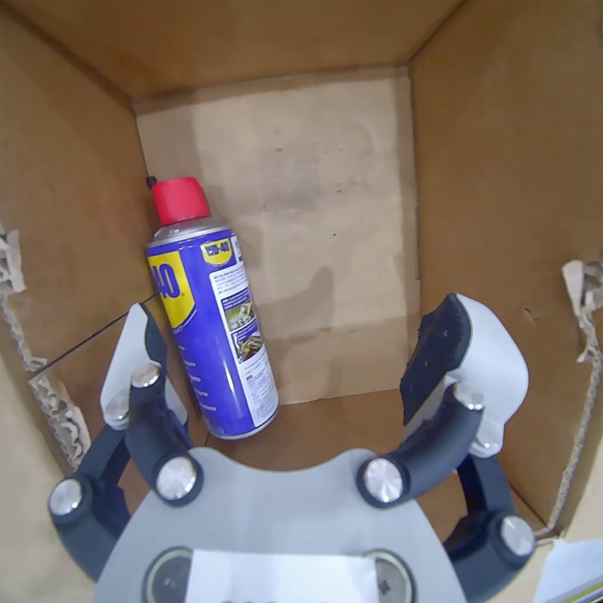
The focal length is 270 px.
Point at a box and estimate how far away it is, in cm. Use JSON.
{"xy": [396, 156], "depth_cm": 21.7}
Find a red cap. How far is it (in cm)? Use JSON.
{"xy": [180, 197], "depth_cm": 17.8}
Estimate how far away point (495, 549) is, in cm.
5.3
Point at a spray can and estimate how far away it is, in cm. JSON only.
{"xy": [193, 256], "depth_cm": 17.2}
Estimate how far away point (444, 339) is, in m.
0.09
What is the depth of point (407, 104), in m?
0.20
